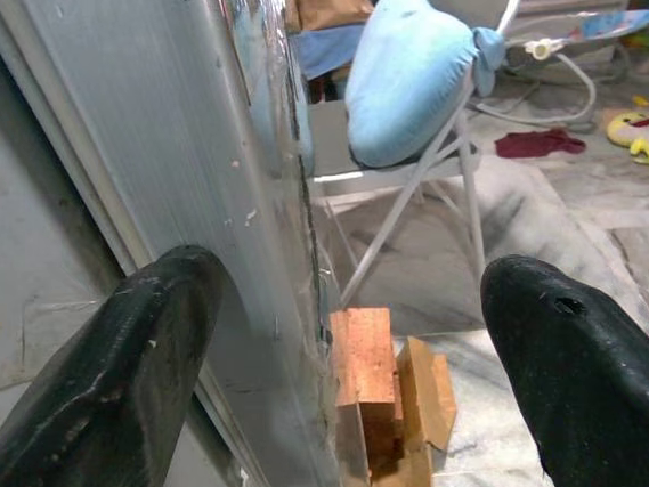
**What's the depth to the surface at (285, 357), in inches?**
4.9

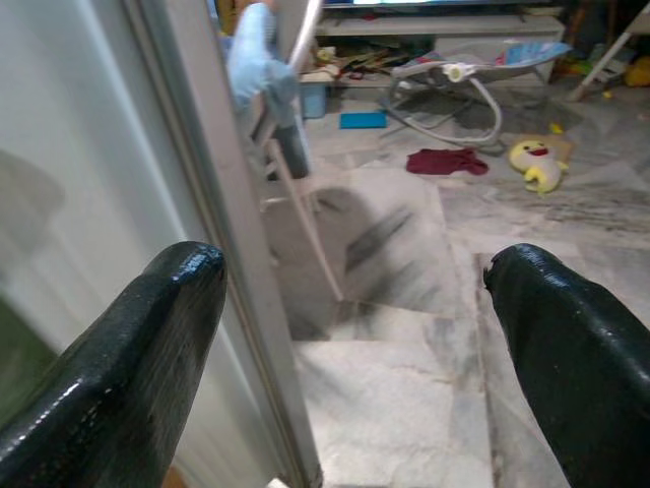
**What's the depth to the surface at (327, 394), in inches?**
36.1

